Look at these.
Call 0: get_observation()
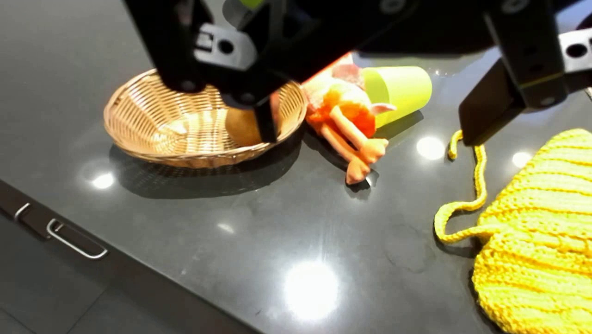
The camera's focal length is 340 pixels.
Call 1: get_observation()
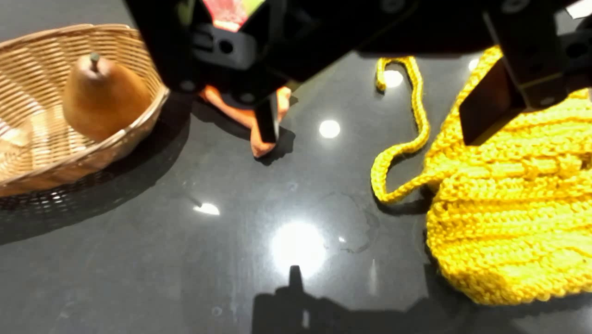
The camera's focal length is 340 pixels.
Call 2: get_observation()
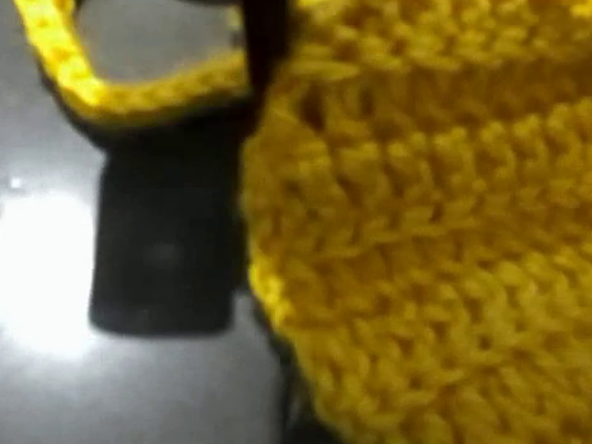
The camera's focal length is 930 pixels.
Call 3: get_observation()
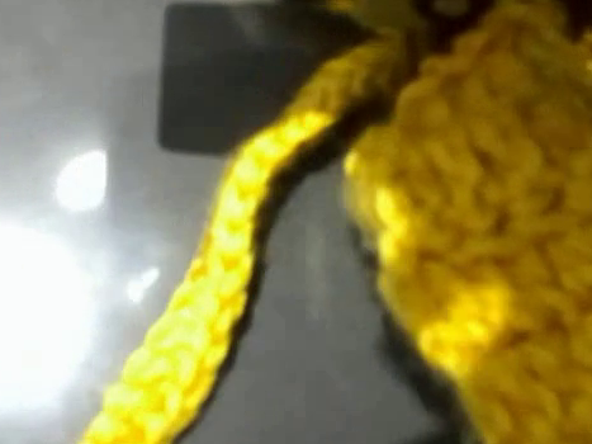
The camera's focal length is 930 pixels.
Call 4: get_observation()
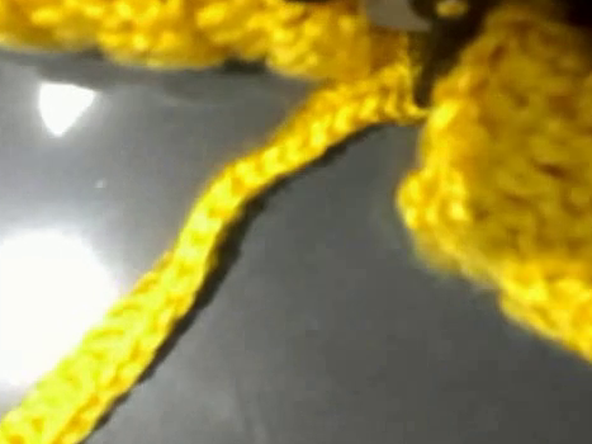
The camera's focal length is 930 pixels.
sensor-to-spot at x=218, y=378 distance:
18.3cm
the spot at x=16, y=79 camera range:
19.1cm
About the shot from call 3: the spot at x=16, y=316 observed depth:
15.5cm
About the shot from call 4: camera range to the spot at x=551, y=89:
12.3cm
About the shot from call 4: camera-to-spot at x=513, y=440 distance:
18.3cm
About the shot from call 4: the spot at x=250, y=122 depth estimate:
19.0cm
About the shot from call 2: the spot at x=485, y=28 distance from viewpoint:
15.0cm
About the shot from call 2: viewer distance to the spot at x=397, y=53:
14.5cm
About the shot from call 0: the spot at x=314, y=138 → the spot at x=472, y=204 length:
18.2cm
